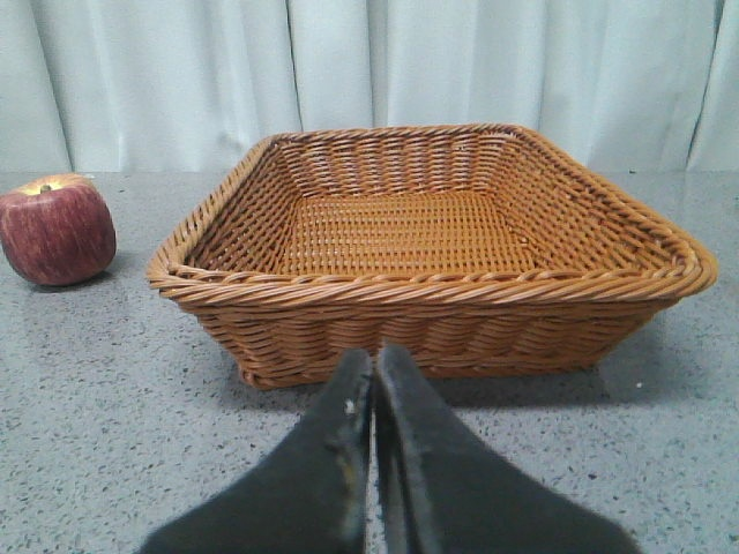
distance from camera to the spot at pixel x=719, y=456? Measure in meters. Roughly is fine.
0.23 meters

distance from camera to the spot at pixel x=60, y=532? Measure in meters. Roughly is fine.
0.20 meters

distance from camera to the spot at pixel x=204, y=537? Measure in meters. Roughly is fine.
0.05 meters

distance from camera to the spot at pixel x=22, y=236? Measure in meters. Roughly is fine.
0.35 meters

distance from camera to the spot at pixel x=281, y=282? Measure in meters. Roughly is fine.
0.22 meters

distance from camera to the spot at pixel x=353, y=203? Measure in meters. Roughly is fine.
0.51 meters

